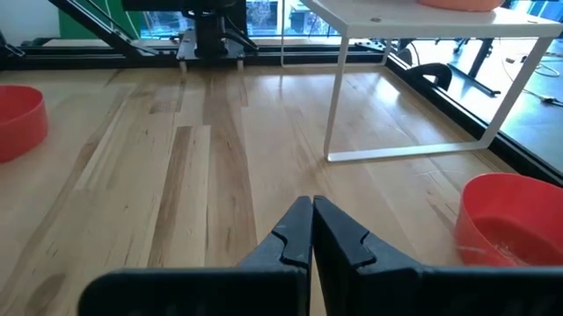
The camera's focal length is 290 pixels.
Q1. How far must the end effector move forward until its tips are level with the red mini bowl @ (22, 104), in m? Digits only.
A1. 0.27

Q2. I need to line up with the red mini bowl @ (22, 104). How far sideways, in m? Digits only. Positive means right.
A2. -0.35

